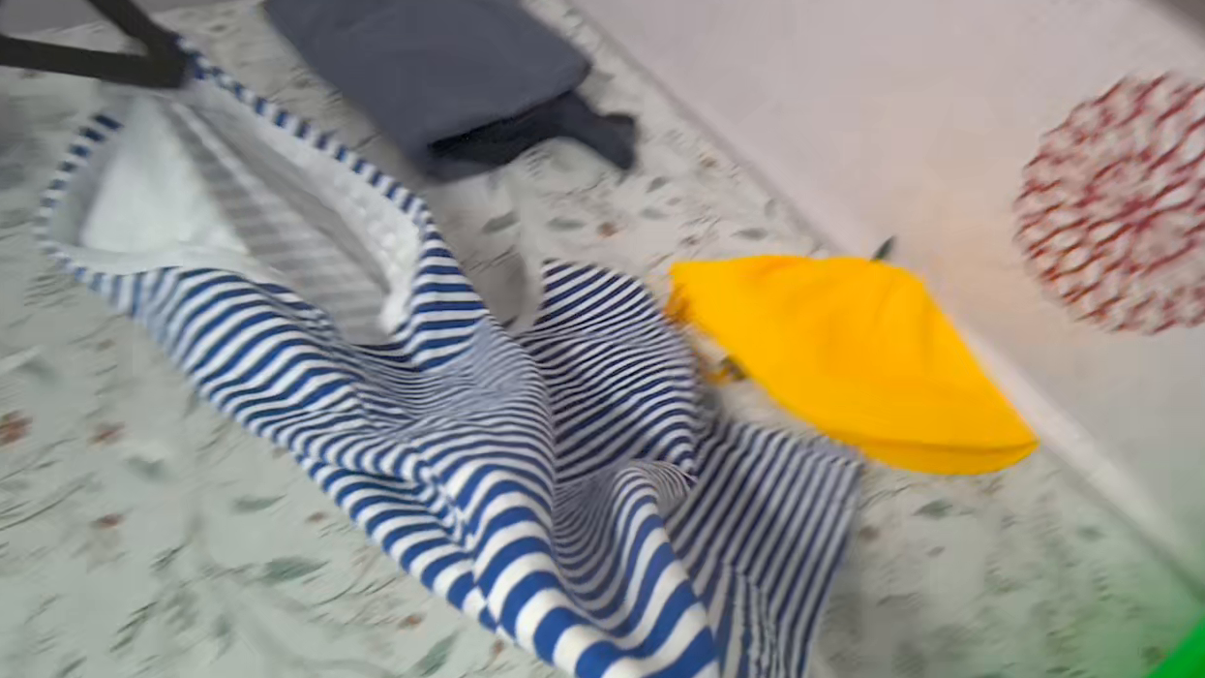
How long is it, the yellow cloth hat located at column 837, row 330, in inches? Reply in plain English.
At full length, the yellow cloth hat located at column 837, row 330 measures close to 11.3 in.
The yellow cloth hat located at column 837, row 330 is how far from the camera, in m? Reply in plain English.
The estimated depth of the yellow cloth hat located at column 837, row 330 from the camera is 0.543 m.
